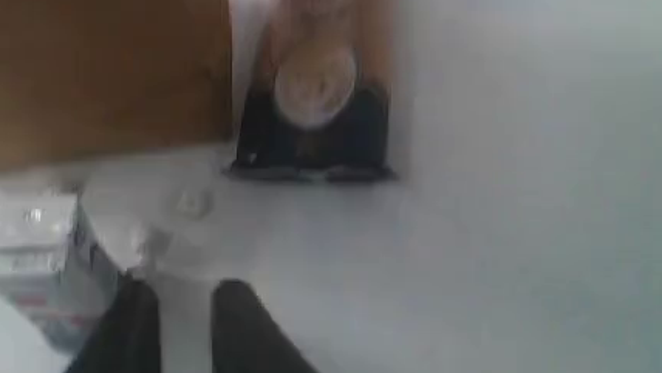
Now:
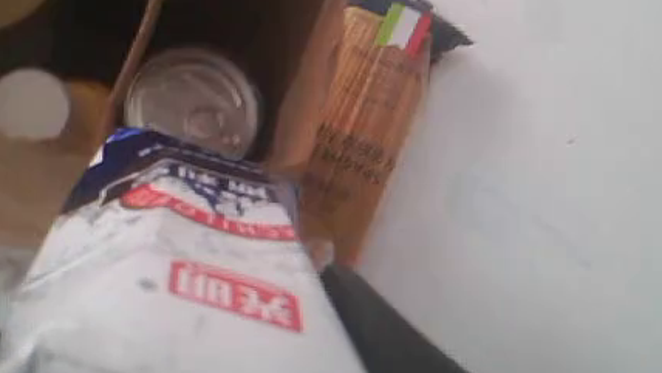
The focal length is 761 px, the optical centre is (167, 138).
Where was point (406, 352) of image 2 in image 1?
on the gripper
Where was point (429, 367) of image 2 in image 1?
on the gripper
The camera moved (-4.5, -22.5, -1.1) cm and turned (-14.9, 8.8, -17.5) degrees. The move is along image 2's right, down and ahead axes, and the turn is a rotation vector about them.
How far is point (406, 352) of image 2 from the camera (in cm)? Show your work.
Same point in image 1: it moves with the camera, so can't triangulate
Estimated depth ≈ 8.6 cm
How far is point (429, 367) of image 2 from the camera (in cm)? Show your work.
Same point in image 1: it moves with the camera, so can't triangulate
Estimated depth ≈ 8.2 cm
